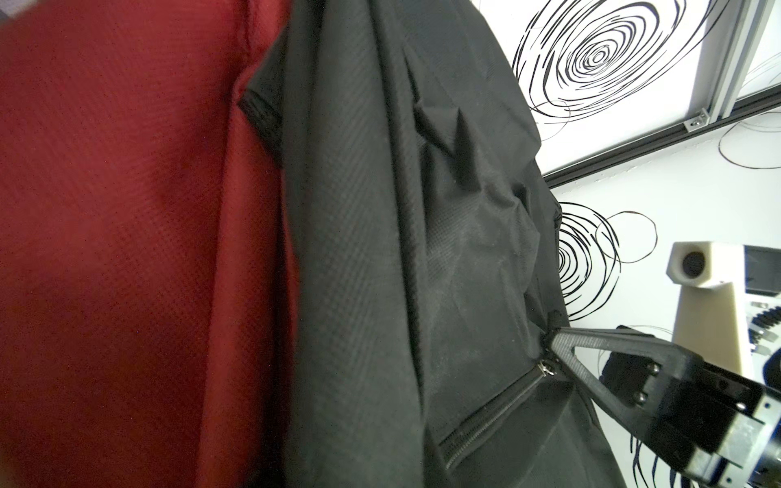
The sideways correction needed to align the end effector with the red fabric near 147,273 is 5.6 cm to the left.
